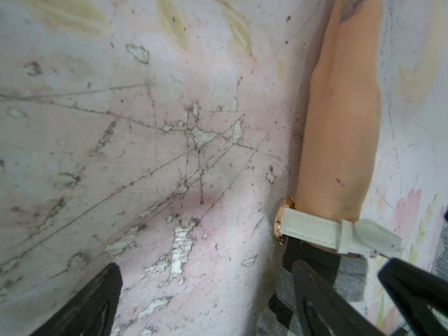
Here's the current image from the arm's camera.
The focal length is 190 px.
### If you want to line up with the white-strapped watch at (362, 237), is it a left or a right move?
right

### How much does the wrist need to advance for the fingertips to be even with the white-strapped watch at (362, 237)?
approximately 0.7 inches

